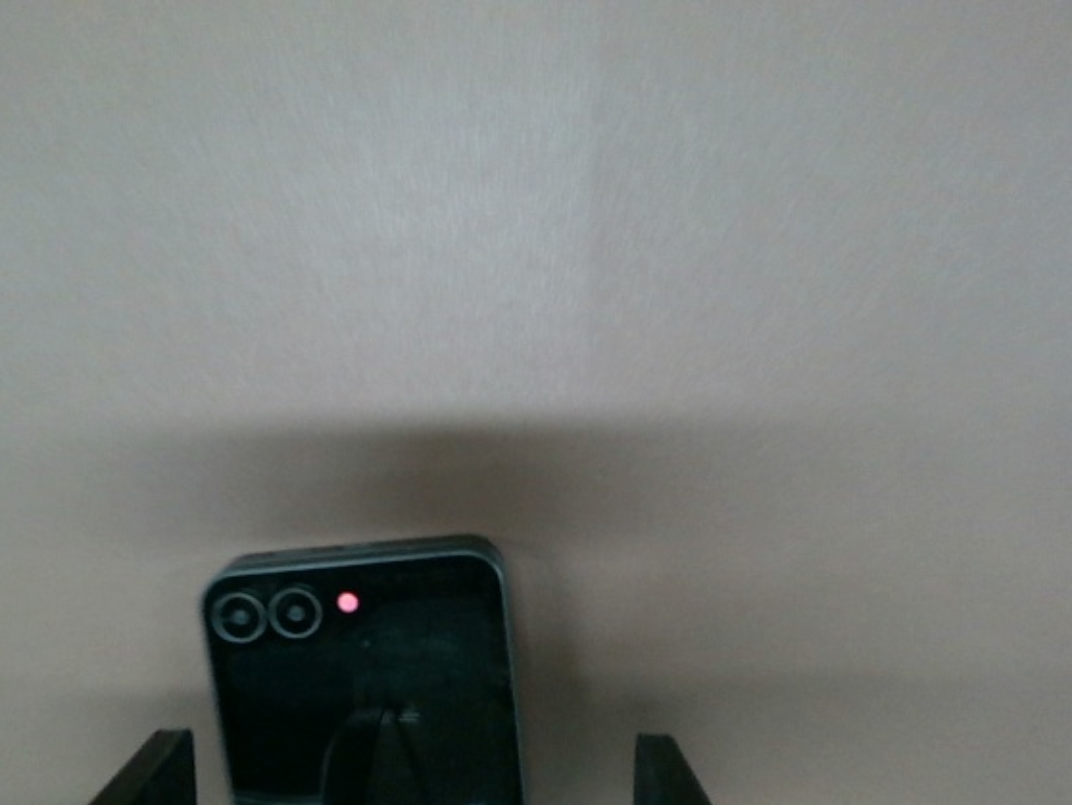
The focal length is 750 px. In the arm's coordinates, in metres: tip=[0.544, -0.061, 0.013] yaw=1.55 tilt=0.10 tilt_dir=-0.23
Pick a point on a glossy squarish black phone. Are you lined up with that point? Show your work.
Glossy squarish black phone: pixel (365, 713)
Spot straight below the gripper: (418, 738)
Gap right in the picture ≈ -0.011 m
Gap up in the picture ≈ 0.007 m
Picture right, in the arm's axes = (cos(yaw), sin(yaw)) = (cos(1.55), sin(1.55)) = (0.021, 1.000)
Picture up, in the arm's axes = (-sin(yaw), cos(yaw)) = (-1.000, 0.021)
Move = gap right × picture right + gap up × picture up = -0.011 × (0.021, 1.000) + 0.007 × (-1.000, 0.021) = (-0.007, -0.011) m
Goal = tip + move = (0.544, -0.061) + (-0.007, -0.011) = (0.537, -0.072) m
Length of the move = √((-0.007)² + (-0.011)²) = 0.013 m
Lined up (within 0.02 m)? 0.013 < 0.02, so yes
